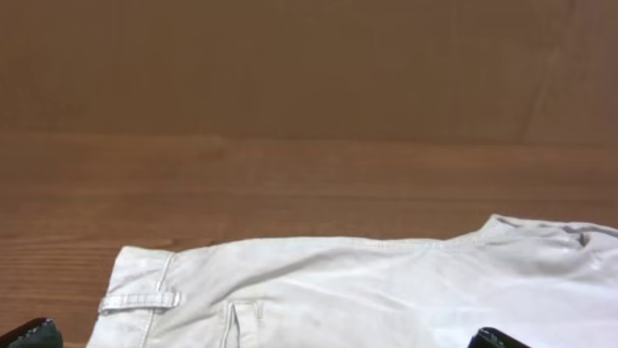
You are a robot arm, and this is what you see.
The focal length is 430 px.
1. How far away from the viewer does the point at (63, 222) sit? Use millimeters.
394 millimeters.
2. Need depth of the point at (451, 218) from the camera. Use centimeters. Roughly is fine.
46 centimeters.
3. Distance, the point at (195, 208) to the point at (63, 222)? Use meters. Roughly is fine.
0.13 meters.
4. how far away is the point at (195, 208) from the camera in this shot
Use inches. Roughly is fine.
17 inches.
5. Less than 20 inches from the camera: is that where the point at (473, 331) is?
Yes.
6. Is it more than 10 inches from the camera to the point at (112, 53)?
Yes.
